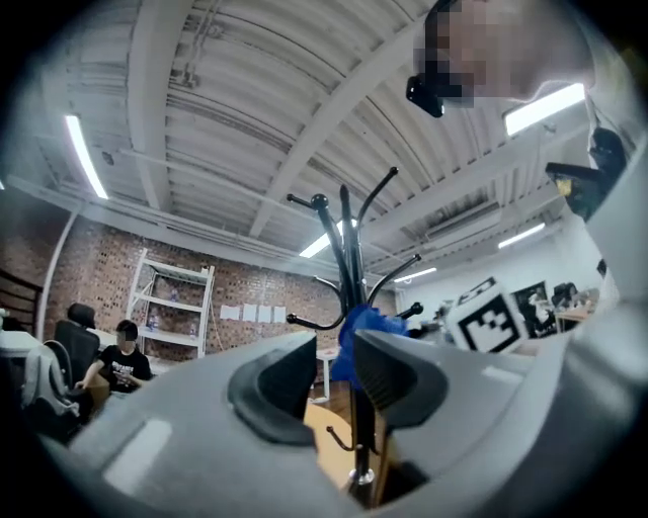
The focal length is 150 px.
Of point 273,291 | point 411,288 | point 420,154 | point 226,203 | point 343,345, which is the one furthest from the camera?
point 411,288

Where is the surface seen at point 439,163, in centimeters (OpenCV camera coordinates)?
(127.1, -107.7, 136.9)

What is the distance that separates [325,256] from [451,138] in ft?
9.117

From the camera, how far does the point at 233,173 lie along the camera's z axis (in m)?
1.490

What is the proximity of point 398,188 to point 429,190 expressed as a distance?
17.23 inches

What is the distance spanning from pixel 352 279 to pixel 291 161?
133.3 cm

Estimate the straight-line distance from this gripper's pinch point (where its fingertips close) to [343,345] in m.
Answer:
0.084

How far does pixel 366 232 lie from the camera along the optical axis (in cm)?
250.5

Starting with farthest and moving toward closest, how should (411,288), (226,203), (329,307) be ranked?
1. (411,288)
2. (329,307)
3. (226,203)

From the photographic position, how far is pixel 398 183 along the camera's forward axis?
1.709 metres

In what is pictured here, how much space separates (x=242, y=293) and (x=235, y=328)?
1.810 feet

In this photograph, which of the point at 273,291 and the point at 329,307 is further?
the point at 329,307

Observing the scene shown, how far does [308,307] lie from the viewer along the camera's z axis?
2.937 m

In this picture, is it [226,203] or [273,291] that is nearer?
[226,203]

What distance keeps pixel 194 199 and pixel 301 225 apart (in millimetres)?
1699

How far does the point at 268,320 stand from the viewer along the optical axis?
7.773ft

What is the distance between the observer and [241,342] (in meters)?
1.967

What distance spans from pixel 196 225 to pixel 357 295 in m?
2.397

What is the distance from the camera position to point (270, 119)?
1.026 meters

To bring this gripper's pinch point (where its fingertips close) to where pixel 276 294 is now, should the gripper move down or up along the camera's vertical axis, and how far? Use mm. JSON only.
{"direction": "down", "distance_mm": 633}

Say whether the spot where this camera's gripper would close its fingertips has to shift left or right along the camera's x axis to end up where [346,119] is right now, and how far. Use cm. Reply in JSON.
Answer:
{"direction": "right", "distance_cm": 14.4}

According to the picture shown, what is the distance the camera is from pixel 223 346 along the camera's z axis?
5.824 feet

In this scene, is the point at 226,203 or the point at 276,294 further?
the point at 276,294

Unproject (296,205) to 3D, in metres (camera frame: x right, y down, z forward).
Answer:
(-0.461, -0.711, 2.044)

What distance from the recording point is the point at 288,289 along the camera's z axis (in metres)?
2.794

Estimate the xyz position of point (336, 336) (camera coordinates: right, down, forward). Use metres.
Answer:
(0.161, 1.742, 3.111)

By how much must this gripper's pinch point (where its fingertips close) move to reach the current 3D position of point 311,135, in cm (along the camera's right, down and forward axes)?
(-14.8, -100.4, 89.3)
